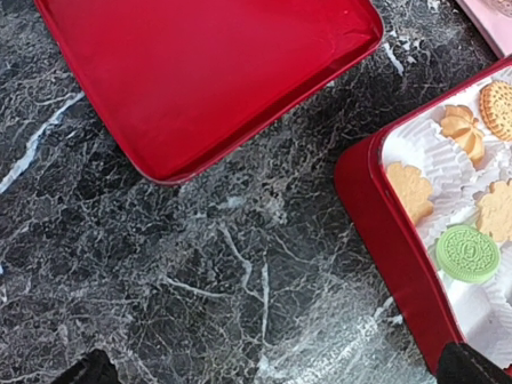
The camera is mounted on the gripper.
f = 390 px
### Horizontal direction for moving the red lid to the red box at (381, 221)? (left/right)
right

### Which direction, right or left, takes the gripper farther from the green cookie?
left

### On screen, must the red box at (381, 221) move down or up to reach the red lid?
up

